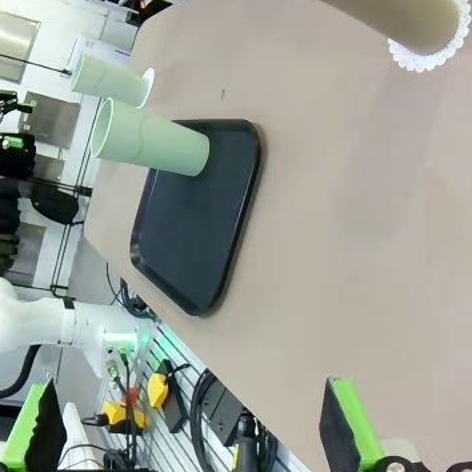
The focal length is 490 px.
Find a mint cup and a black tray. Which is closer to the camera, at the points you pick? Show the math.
Mint cup: pixel (131, 135), depth ≈ 63.0 cm
Black tray: pixel (191, 218), depth ≈ 71.2 cm
Depths: 63.0 < 71.2
Closer: mint cup
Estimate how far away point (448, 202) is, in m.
0.33
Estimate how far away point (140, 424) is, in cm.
105.2
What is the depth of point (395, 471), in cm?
9.0
